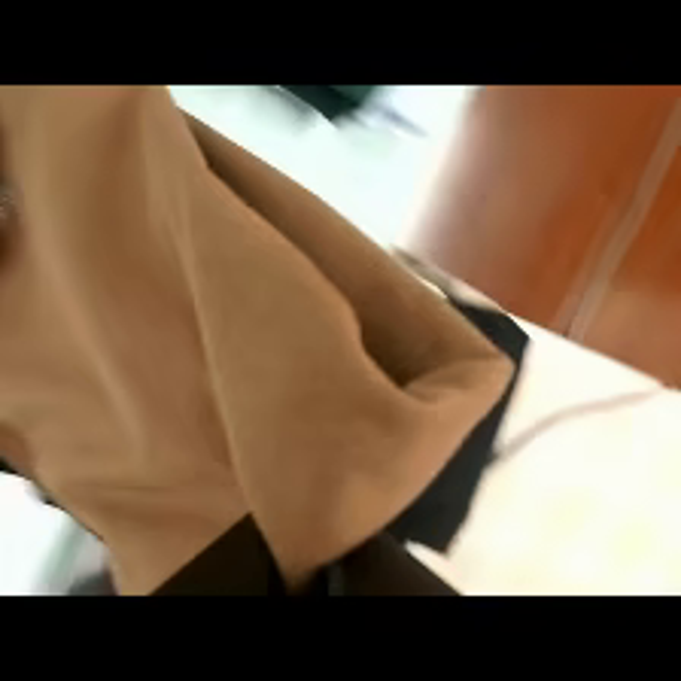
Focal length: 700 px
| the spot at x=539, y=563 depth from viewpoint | 550 mm |
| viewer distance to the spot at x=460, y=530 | 520 mm |
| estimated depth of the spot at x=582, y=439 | 539 mm |
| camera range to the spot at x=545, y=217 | 499 mm |
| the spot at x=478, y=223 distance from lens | 484 mm |
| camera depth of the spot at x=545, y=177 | 493 mm |
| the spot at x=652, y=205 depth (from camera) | 519 mm |
